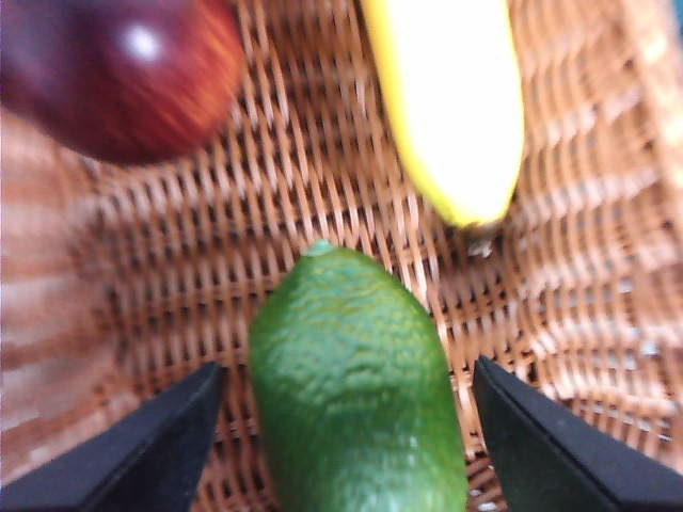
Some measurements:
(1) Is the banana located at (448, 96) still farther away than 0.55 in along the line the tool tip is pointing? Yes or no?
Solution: Yes
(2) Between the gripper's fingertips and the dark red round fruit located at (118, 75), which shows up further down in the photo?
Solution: The gripper's fingertips
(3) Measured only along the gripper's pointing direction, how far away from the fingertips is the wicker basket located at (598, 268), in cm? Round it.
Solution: 2 cm
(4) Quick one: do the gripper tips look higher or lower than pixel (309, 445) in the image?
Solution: Higher
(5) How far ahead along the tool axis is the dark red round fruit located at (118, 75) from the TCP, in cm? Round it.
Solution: 1 cm
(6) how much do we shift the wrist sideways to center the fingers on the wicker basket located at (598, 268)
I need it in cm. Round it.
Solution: Right by 7 cm
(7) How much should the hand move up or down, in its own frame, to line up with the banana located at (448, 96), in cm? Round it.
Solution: Up by 7 cm
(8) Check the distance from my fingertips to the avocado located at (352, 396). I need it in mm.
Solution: 20 mm
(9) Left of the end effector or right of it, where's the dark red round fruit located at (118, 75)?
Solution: Left
